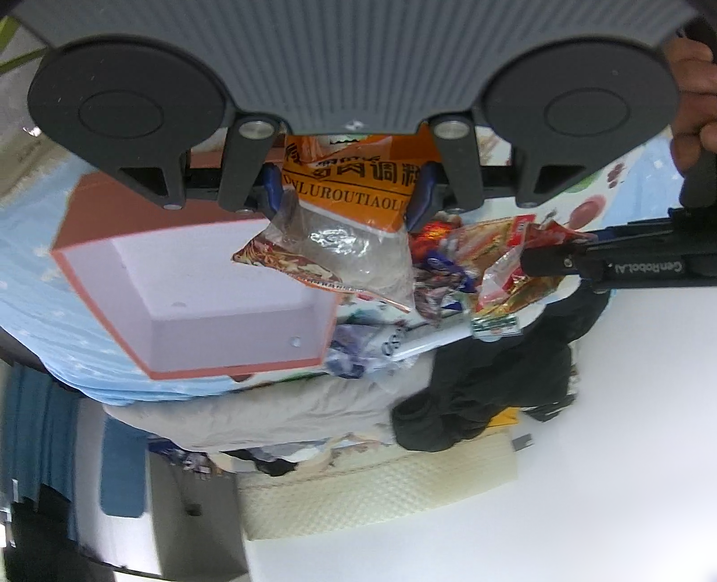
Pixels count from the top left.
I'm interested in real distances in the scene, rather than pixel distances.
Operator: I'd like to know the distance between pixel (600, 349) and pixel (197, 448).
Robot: 2.10 m
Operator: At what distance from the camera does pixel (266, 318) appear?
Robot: 0.58 m
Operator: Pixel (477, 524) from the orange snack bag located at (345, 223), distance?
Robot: 2.32 m
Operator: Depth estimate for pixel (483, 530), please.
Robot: 1.69 m
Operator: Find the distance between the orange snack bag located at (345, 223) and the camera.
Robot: 0.12 m
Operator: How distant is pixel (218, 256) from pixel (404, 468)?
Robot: 1.86 m
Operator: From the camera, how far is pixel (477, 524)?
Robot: 1.72 m
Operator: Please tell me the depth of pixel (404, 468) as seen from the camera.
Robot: 1.87 m
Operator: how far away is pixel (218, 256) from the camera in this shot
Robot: 0.45 m
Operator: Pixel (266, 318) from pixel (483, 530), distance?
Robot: 2.09 m
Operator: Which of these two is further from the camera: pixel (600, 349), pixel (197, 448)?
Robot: pixel (600, 349)
